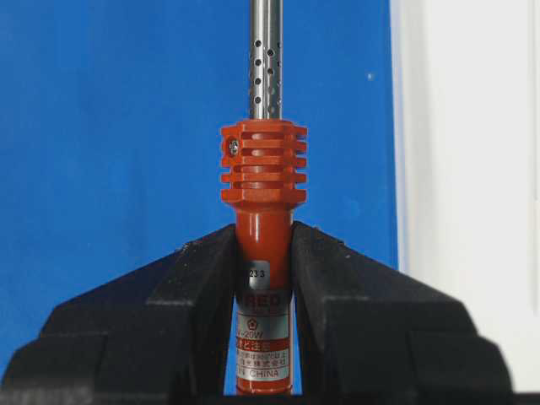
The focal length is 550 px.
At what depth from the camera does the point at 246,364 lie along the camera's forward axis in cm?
14.9

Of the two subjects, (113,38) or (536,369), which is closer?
(113,38)

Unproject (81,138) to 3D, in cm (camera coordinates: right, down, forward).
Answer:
(-9.9, -3.8, 29.3)

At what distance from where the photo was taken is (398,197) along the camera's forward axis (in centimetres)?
32.3

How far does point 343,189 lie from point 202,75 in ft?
0.336

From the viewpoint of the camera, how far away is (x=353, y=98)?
31.6 cm

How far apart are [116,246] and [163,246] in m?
0.025

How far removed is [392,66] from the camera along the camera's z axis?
1.046ft

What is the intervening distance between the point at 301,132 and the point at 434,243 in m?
0.201

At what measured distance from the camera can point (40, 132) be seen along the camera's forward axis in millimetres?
290

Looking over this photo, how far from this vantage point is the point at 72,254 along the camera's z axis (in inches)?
11.62

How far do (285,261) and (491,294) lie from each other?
0.751 feet

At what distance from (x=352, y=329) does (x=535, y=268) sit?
0.301 metres

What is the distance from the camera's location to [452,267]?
330 millimetres

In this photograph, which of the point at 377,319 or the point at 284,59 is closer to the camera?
the point at 377,319

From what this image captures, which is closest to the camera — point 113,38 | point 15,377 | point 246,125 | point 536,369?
point 15,377

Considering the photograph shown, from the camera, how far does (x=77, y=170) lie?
0.964ft

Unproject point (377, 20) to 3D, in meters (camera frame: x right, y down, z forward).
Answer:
(0.064, -0.109, 0.315)

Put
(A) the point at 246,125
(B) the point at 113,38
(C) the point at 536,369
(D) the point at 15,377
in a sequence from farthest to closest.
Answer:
1. (C) the point at 536,369
2. (B) the point at 113,38
3. (A) the point at 246,125
4. (D) the point at 15,377

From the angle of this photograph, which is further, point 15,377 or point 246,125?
point 246,125

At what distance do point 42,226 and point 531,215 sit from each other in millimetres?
285

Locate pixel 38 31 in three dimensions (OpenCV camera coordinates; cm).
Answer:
(-12.0, -9.4, 28.7)

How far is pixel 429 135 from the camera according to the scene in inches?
12.77
